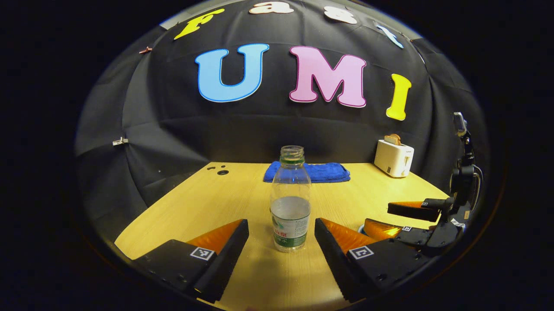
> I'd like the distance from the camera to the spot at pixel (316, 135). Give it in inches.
21.2
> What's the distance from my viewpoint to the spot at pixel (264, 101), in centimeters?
46.5
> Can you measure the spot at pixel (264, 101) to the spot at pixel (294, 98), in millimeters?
110
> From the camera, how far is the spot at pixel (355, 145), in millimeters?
562
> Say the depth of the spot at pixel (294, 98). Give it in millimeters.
458
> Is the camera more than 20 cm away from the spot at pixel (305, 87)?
Yes
